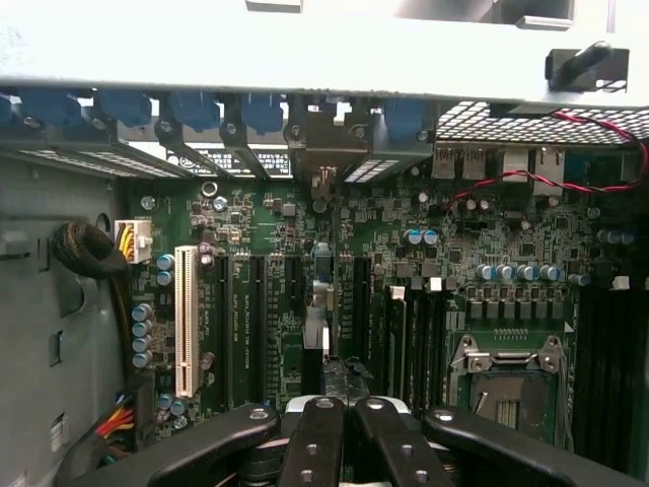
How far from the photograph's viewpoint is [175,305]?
9.27 inches

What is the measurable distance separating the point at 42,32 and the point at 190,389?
0.191 m

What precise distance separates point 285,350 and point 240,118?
157mm

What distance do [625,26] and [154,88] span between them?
0.313 m

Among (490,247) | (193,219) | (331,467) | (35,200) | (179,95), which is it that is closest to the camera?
(331,467)

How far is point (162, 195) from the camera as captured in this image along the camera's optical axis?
0.763 ft

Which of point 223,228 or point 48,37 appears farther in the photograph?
point 223,228

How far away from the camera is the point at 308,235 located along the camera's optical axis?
0.239 m

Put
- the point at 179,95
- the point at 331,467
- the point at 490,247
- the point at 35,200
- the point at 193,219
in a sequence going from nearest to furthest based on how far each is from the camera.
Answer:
the point at 331,467, the point at 179,95, the point at 35,200, the point at 193,219, the point at 490,247

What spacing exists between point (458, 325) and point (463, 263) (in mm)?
39

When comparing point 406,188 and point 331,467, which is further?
point 406,188

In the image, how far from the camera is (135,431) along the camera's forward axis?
8.48 inches

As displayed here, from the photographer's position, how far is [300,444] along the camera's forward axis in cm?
8.5

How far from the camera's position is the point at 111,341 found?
0.225m

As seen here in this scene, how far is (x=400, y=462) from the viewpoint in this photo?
0.079 m

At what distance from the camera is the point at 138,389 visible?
0.221 metres

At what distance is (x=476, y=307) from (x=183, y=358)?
0.575ft

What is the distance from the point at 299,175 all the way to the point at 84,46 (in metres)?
0.128

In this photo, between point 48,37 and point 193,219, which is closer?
point 48,37

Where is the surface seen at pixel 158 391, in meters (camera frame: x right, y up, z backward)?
(-0.098, -0.085, -0.235)

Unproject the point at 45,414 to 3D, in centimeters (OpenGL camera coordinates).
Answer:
(-12.0, -7.1, -16.9)

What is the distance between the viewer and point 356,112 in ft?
0.406

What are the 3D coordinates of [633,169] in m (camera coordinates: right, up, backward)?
(0.175, 0.044, -0.223)
